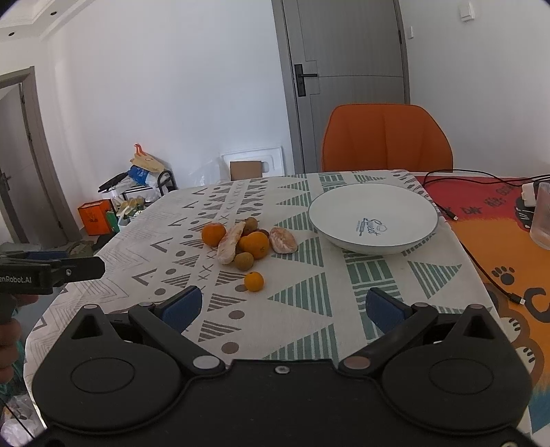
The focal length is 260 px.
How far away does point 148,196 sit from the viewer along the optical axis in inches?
73.17

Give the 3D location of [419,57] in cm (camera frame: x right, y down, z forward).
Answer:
(86.0, -106.1, 118.2)

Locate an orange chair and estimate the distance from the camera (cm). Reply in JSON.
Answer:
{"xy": [387, 139], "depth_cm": 82.8}

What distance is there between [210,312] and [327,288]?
146 mm

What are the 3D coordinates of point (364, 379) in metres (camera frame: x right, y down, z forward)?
(0.019, 0.035, 0.050)

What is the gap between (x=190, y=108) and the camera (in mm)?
1695

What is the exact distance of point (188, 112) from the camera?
1.71 metres

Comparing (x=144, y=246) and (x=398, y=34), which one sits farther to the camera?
(x=398, y=34)

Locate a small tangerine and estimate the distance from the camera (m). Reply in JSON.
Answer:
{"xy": [253, 281], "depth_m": 0.313}

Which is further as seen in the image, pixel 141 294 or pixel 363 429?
pixel 141 294

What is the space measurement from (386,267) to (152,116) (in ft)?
6.77

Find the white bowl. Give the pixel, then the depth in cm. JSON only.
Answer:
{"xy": [373, 217], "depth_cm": 42.0}

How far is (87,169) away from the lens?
6.572 feet

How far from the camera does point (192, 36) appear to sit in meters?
1.41

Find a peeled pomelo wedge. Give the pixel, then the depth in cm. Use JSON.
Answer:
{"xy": [231, 241], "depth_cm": 38.2}

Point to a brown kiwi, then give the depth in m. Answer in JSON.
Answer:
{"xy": [244, 260], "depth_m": 0.349}

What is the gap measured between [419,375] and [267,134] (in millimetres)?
1862

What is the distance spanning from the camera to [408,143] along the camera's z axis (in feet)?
2.62

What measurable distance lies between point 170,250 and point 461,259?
1.530ft

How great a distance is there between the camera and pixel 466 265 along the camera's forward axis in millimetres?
276

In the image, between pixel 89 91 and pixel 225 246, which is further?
pixel 89 91

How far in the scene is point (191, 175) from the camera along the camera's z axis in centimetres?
178.5
